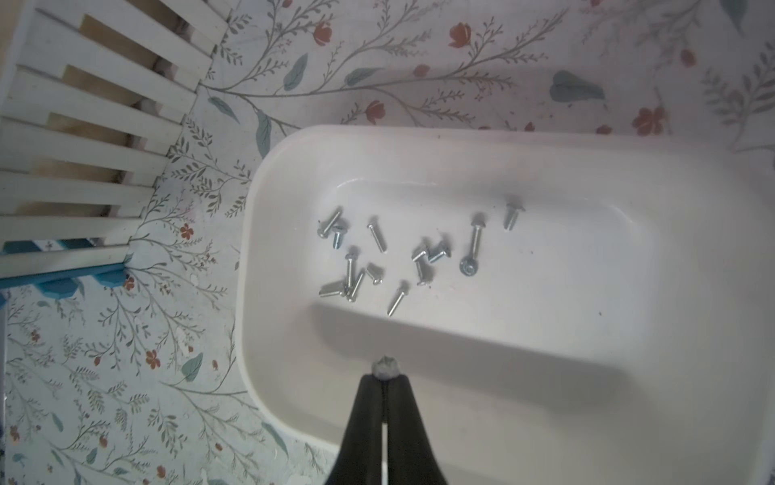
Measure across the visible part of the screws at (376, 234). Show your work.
Physical size ≈ 2.3 cm
Edge pixels: (370, 222), (385, 251)
Apparent size = √((385 − 370)² + (251 − 222)²) = 33 px
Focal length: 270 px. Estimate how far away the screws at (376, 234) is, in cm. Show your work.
Distance = focal length × physical size ÷ apparent size = 270 × 2.3 ÷ 33 = 18.8 cm
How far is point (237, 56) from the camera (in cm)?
23.8
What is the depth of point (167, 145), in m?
0.256
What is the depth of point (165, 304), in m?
0.268
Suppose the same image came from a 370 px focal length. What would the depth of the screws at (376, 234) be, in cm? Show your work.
Distance = focal length × physical size ÷ apparent size = 370 × 2.3 ÷ 33 = 25.8 cm
